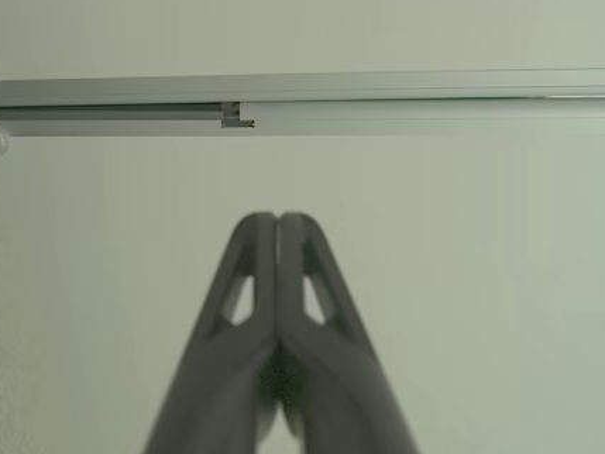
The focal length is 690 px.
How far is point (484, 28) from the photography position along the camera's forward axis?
0.67 meters

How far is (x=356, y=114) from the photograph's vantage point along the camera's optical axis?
717mm

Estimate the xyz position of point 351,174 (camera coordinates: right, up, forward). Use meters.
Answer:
(0.054, 0.058, 0.757)

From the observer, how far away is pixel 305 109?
714 millimetres

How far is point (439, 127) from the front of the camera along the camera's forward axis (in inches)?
28.41

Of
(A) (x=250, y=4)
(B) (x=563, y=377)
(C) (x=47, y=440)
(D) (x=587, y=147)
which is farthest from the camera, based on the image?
(B) (x=563, y=377)

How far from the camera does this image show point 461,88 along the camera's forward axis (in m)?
0.70

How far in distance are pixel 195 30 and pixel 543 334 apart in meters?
0.56

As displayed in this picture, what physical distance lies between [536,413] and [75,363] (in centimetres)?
59.1

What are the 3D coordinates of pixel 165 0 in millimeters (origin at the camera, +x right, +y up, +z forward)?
(-132, 219, 654)

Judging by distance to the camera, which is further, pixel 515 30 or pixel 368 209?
pixel 368 209

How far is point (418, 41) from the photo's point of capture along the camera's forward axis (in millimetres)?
676

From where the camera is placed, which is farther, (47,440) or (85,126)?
(85,126)

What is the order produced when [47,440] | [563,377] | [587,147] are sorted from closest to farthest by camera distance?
[47,440] < [587,147] < [563,377]

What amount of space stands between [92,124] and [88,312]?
0.798 feet

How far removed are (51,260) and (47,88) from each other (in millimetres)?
208

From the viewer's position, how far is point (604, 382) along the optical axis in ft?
2.93

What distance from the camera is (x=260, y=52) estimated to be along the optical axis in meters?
0.68

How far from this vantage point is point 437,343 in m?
0.88

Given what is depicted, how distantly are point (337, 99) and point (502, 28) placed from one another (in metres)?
0.18

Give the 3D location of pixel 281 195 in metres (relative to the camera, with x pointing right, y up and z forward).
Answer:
(-0.023, 0.035, 0.757)

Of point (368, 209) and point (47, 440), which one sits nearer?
point (47, 440)

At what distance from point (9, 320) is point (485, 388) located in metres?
0.66
